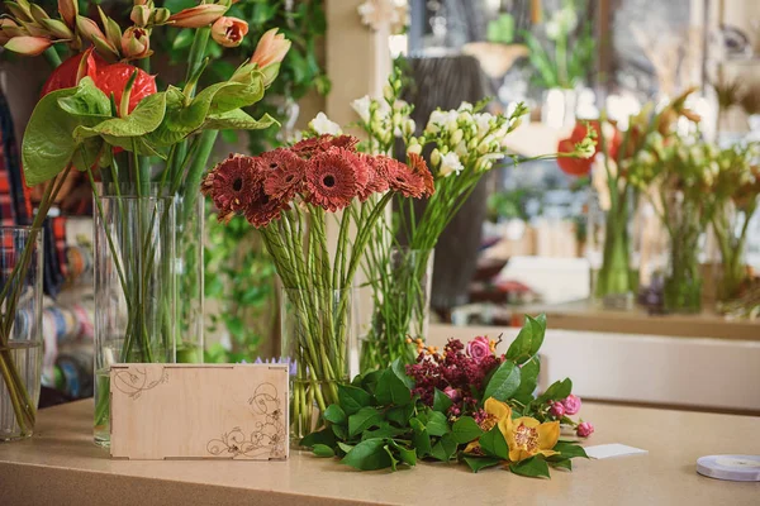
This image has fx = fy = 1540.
1. More than 5.1 centimetres wide: is that true of the glass vase at pixel x=132, y=290? Return a boolean.
True
2. Along the viewing direction, how far away is the white card on counter at pixel x=612, y=450? A rough figure will do. Don't use digits.
One hundred eighty-five centimetres.
3. Please estimate the real-world length of the glass vase at pixel x=132, y=290, taking its longest visible dimension. A rough figure will do. Don't use digits.
Thirty-one centimetres.
4. What's the depth of the glass vase at pixel x=132, y=290 in this frame? A rough figure will do. Don't use digits.
One hundred eighty-seven centimetres.
5. In the real world, how long is the wooden box at pixel x=199, y=411? A rough figure will do. Don't use digits.
Twenty centimetres.
